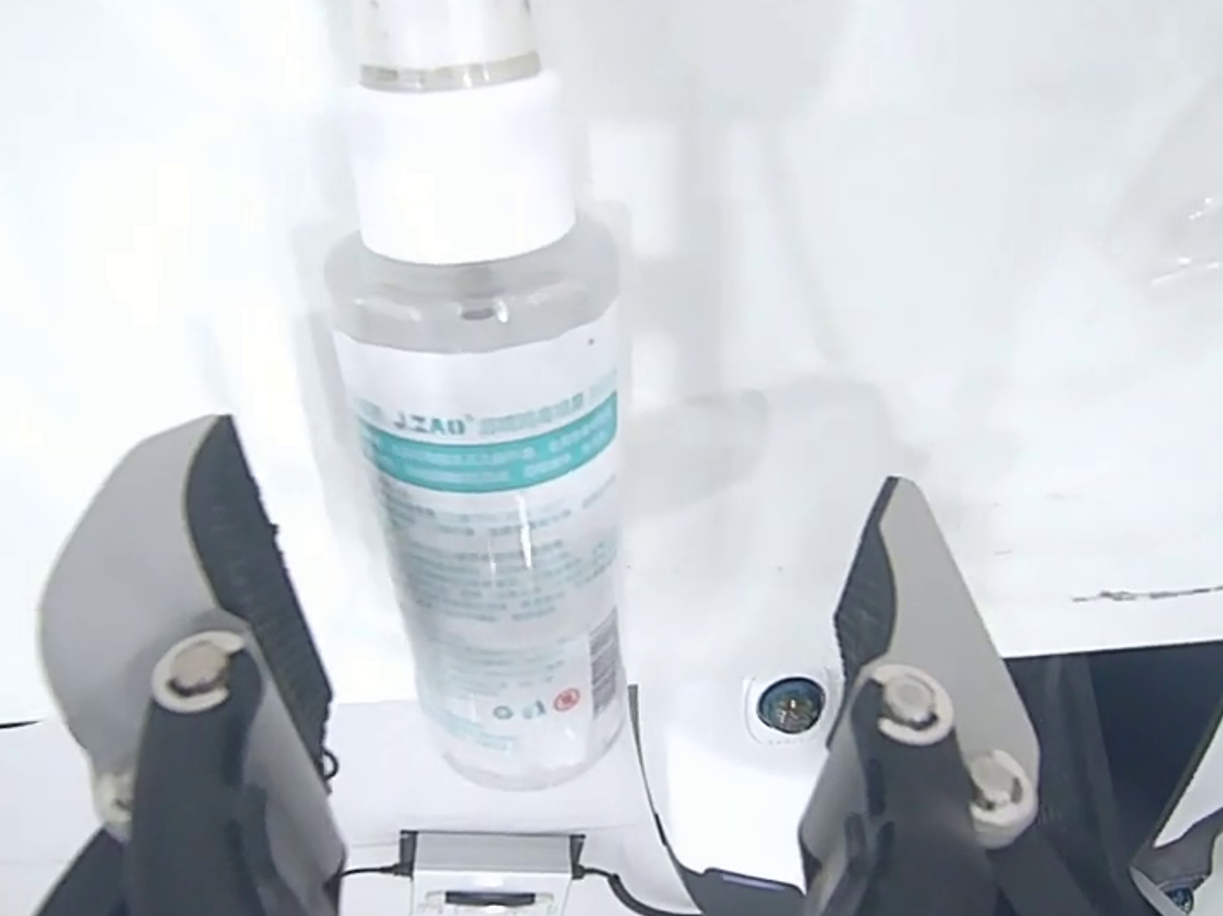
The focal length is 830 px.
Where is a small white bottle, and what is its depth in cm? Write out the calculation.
Position in the image: (472, 293)
Opposite edges: (328, 288), (617, 281)
Span in pixels = √((617 - 328)² + (288 - 281)²) = 289 px
Physical span ≈ 3.7 cm
Distance from the camera = focal length × physical span / span in pixels = 830 × 3.7 / 289 = 10.6 cm
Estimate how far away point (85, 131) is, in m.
0.114
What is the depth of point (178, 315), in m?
0.131
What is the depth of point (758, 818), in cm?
68.4
